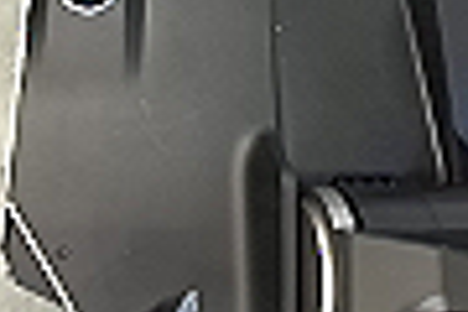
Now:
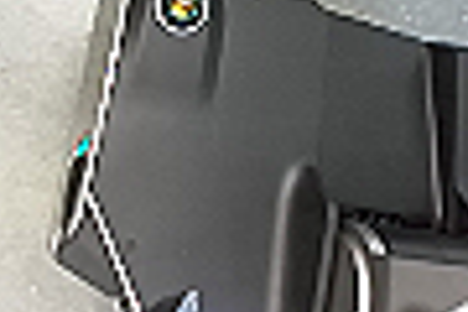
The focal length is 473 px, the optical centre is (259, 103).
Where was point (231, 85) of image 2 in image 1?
[159, 59]
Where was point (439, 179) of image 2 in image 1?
[435, 126]
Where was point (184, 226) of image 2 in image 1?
[124, 222]
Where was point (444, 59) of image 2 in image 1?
out of view
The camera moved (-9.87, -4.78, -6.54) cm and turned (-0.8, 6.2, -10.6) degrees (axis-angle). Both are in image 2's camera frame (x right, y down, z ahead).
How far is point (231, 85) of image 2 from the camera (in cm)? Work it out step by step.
Same point in image 1: (159, 59)
Lens distortion: small
Without the rotation = (159, 59) rotated by (0.8, -6.2, 10.6) degrees = (115, 28)
Shift in x = 115 - 231 = -116 px
Pixels from centre = 115 - 259 = -144 px
Depth = (focal length * move right - pixels from centre * move ahead) / shift = (473 * (-9.87) - (-144) * (-6.54)) / (-116) = (-4668.51 - 941.76) / (-116) = -5610.27 / (-116) = 48.4 cm
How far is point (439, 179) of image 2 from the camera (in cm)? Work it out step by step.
Same point in image 1: (435, 126)
Lens distortion: small
Without the rotation = (435, 126) rotated by (0.8, -6.2, 10.6) degrees = (373, 145)
Shift in x = 373 - 439 = -66 px
Pixels from centre = 373 - 259 = 114 px
Depth = (focal length * move right - pixels from centre * move ahead) / shift = (473 * (-9.87) - 114 * (-6.54)) / (-66) = (-4668.51 - (-745.56)) / (-66) = -3922.95 / (-66) = 59.4 cm
